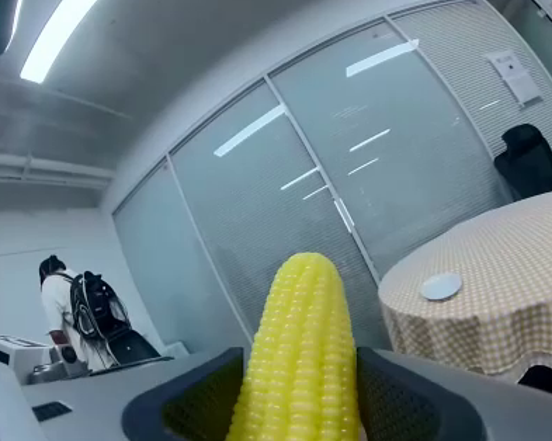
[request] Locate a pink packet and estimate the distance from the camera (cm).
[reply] Not visible.
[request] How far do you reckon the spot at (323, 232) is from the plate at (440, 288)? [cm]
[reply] 92
